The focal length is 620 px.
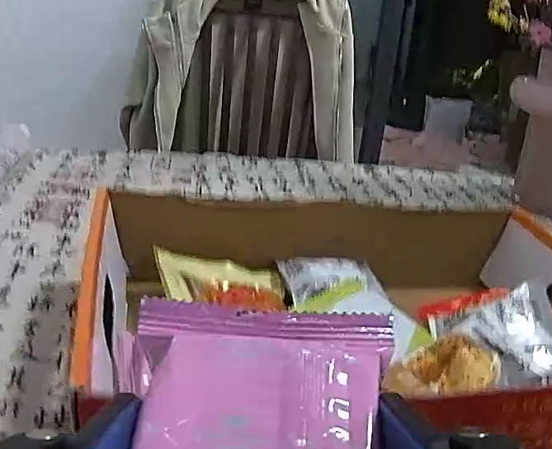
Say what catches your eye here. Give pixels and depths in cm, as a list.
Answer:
- pink packet [254,441]: 12.4 cm

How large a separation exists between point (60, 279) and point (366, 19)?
6.773ft

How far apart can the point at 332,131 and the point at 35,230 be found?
108.0cm

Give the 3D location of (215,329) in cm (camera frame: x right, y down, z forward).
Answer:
(-1.5, 2.7, 15.5)

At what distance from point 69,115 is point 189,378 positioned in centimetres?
186.8

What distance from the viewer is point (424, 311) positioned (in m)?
0.402

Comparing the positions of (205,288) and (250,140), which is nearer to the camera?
(205,288)

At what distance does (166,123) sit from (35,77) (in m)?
0.606

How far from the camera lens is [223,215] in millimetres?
435

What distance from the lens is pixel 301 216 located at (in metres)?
0.445

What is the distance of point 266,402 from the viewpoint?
0.133 meters

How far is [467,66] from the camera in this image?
365.5 cm

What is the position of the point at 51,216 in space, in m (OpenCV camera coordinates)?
(-0.201, -0.008, 0.530)

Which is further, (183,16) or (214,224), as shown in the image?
(183,16)

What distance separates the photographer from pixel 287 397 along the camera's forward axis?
0.134 meters

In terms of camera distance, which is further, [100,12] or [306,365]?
[100,12]

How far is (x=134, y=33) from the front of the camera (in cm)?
189.3

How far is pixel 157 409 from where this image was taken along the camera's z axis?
0.128 m
